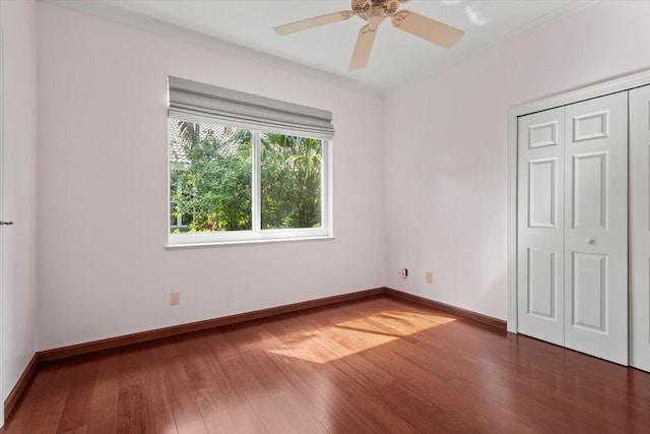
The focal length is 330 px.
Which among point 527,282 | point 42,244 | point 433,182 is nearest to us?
point 42,244

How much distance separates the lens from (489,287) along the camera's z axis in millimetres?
3137

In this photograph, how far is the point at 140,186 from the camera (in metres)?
2.71

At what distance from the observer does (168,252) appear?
9.27 feet

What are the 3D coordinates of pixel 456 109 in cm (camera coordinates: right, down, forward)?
(136, -112, 340)

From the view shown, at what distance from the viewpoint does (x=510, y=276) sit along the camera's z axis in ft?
9.61

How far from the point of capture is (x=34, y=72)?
2275mm

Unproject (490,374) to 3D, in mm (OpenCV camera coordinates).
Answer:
(1083, 1033, 2154)

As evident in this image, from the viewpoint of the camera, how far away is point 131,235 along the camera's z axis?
267 cm

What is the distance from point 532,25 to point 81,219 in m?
3.90

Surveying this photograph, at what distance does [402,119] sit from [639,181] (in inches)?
93.9

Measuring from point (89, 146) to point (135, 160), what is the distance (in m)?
0.31

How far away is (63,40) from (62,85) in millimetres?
338

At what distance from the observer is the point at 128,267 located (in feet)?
8.70

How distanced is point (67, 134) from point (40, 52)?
0.59m

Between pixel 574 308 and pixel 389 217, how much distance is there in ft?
7.09

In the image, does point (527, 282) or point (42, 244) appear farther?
point (527, 282)

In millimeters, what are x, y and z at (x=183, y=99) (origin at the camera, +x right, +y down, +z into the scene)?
(-1238, -1029, 2867)

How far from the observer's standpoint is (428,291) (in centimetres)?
374

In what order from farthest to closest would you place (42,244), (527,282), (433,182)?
(433,182), (527,282), (42,244)

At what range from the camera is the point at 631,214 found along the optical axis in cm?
224

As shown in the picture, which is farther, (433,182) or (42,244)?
(433,182)

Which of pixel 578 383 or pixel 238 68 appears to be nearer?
pixel 578 383
